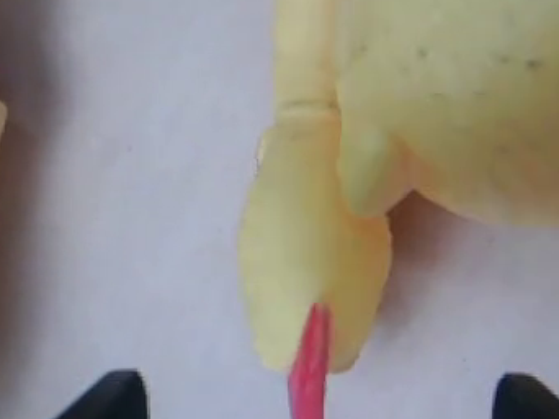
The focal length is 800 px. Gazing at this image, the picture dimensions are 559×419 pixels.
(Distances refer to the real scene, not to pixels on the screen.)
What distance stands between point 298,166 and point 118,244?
0.287 feet

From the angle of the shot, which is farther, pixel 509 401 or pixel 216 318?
pixel 216 318

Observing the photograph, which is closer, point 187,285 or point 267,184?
point 267,184

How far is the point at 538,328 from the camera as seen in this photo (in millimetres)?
199

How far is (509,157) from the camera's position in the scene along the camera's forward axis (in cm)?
13.5

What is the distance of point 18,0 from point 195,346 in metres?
0.125

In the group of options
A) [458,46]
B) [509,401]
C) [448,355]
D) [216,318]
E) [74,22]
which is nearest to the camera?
[509,401]

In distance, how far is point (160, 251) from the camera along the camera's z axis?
0.773 ft

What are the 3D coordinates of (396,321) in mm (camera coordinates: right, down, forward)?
(31, 30, 211)

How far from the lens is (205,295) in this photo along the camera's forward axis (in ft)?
0.754

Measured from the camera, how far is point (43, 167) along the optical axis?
0.252 m

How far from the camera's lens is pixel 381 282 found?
0.178 metres

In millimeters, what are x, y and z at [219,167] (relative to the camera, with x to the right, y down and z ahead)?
(-17, -12, 232)

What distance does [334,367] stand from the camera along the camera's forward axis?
0.173 m

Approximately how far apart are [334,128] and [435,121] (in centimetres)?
3.9

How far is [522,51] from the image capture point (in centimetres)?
12.3

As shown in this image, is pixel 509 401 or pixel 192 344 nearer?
pixel 509 401

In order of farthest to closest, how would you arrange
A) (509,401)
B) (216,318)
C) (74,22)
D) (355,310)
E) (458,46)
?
1. (74,22)
2. (216,318)
3. (355,310)
4. (458,46)
5. (509,401)

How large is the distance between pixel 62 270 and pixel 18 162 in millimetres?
38

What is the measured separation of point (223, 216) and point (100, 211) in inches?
1.58

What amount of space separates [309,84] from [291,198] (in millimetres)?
29

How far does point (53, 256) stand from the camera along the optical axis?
248mm

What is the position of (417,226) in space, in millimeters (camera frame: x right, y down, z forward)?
(37, 5, 211)
